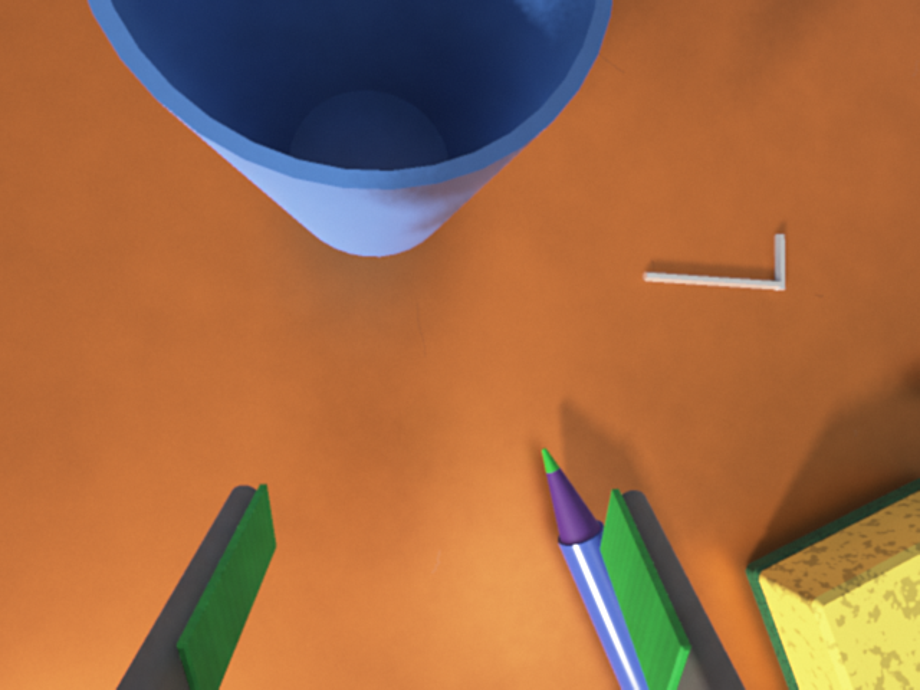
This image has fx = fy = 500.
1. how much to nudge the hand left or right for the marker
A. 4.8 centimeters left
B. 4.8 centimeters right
B
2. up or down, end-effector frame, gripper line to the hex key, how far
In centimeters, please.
1.3 centimeters up.
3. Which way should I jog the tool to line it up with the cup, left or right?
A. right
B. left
B
